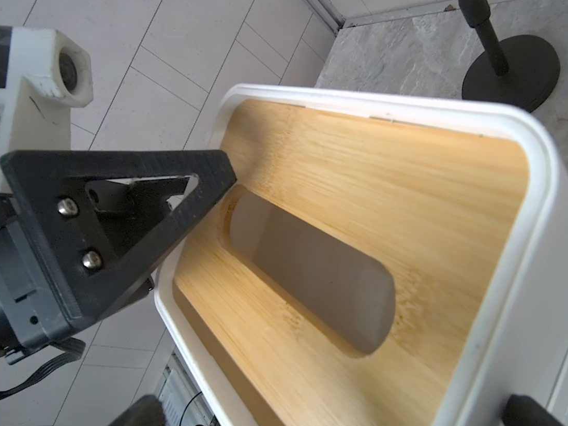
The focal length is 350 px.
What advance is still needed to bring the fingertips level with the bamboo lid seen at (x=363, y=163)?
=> 6.0 cm or so.
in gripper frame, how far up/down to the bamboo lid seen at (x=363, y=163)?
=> Go 4.5 cm up.
